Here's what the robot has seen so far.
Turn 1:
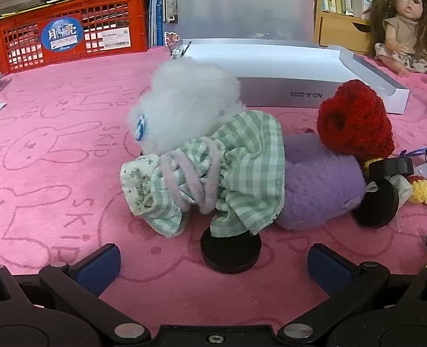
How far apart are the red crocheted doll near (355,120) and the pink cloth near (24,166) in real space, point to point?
approx. 27 centimetres
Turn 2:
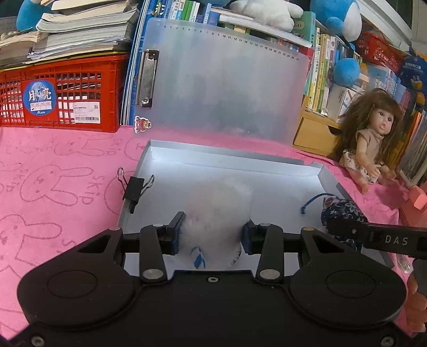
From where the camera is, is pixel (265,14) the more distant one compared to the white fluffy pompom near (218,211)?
yes
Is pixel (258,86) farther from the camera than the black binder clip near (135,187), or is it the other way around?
pixel (258,86)
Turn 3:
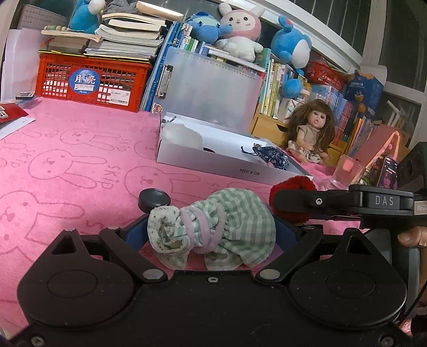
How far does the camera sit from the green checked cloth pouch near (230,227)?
approx. 13 centimetres
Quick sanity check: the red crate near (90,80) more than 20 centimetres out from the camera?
yes
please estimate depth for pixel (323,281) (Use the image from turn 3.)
approx. 5 centimetres
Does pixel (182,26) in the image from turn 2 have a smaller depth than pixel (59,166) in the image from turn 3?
no
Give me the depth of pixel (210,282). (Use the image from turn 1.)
approx. 15 centimetres
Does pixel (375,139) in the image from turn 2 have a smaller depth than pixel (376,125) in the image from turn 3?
yes
